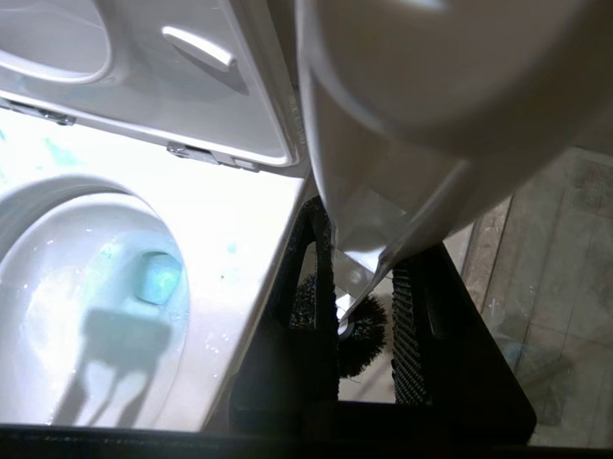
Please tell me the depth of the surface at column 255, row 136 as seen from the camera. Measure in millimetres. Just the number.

351

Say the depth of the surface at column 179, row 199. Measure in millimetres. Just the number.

437

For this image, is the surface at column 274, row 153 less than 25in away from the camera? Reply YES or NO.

YES

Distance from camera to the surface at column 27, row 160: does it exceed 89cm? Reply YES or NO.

NO

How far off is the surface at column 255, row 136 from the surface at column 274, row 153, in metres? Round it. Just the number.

0.03

